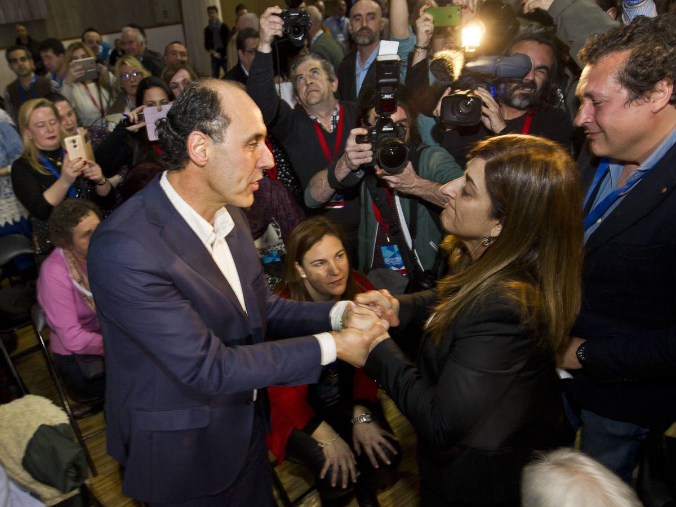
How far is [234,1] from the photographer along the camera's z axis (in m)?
10.5

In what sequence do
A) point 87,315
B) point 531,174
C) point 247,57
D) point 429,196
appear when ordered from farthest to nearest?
point 247,57 > point 87,315 > point 429,196 > point 531,174

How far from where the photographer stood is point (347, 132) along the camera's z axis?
9.88 feet

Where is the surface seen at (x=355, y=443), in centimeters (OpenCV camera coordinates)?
(7, 76, 215)

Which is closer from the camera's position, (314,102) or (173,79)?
(314,102)

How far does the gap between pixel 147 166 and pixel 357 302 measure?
2109 millimetres

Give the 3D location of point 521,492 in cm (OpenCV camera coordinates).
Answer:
(43, 56, 125)

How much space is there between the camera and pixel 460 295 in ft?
4.31

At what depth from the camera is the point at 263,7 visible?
10.9m

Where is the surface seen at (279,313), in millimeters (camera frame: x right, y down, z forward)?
(-196, 202, 1806)

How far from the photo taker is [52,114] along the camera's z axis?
3529 mm

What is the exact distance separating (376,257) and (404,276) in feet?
0.61

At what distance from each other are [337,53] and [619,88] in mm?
4219

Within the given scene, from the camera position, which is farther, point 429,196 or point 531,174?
point 429,196

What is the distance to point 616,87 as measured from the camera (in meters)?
1.52

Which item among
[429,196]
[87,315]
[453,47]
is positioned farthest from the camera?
[453,47]

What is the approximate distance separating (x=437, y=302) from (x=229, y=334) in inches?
25.7

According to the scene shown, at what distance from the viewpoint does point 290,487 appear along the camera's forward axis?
258 centimetres

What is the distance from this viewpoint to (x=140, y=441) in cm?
147

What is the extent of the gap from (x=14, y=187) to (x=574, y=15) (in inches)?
131

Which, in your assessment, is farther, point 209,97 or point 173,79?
point 173,79

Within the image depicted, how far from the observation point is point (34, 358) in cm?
372

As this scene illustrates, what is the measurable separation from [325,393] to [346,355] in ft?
2.84
